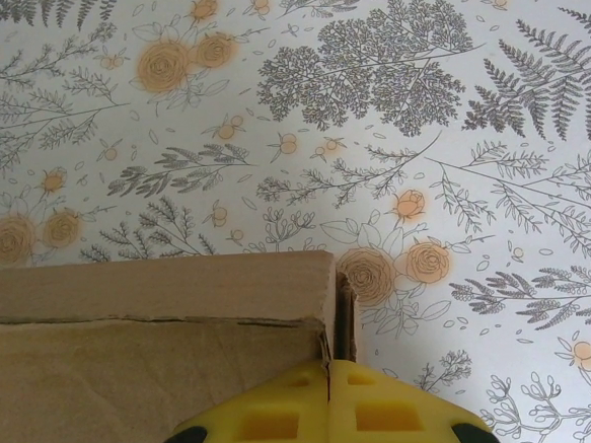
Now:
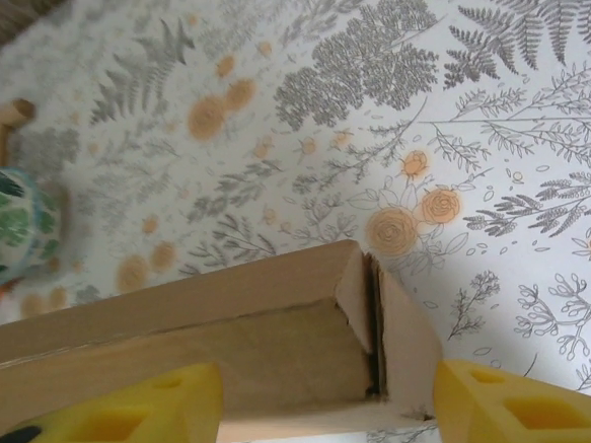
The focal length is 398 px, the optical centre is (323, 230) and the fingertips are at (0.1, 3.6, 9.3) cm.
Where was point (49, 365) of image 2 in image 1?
out of view
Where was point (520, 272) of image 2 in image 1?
[496, 360]
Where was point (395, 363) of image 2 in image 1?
out of view
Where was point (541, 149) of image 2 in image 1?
[549, 230]
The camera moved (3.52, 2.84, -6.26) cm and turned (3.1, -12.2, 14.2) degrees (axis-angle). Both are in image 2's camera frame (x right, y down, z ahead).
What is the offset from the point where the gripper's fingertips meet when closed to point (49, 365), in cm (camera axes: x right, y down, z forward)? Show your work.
In image 1: out of view, so can't triangulate
Depth by eye ≈ 16.5 cm
Right of the camera ≈ -11.6 cm
Down from the camera ≈ 5.7 cm
Offset = (right, down, depth) - fingertips = (-11.6, 5.7, 16.5) - (0.1, 3.6, 9.3) = (-11.7, 2.1, 7.2) cm
Would closing now pinch that exact spot? no
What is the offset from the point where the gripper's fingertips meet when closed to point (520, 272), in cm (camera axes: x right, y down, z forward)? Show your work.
In image 1: (496, 360)
Lens distortion: small
Corrected for the turn = (496, 360) rotated by (-3.1, 12.2, -14.2) degrees = (648, 338)
Parallax in x = 648 - 520 = 128 px
Pixels from centre = 648 - 323 = 325 px
Depth = (focal length * move right - pixels from centre * move ahead) / parallax = (398 * 3.52 - 325 * (-6.26)) / 128 = (1400.96 - (-2034.5)) / 128 = 3435.46 / 128 = 26.8 cm
Right of the camera = (x - centre x) * depth / focal length = (520 - 323) * 26.8 / 398 = 13.3 cm
Down from the camera = (y - centre y) * depth / focal length = (272 - 230) * 26.8 / 398 = 2.8 cm
Offset = (right, down, depth) - fingertips = (13.3, 2.8, 26.8) - (0.1, 3.6, 9.3) = (13.2, -0.8, 17.5) cm
Would closing now pinch that exact spot? no
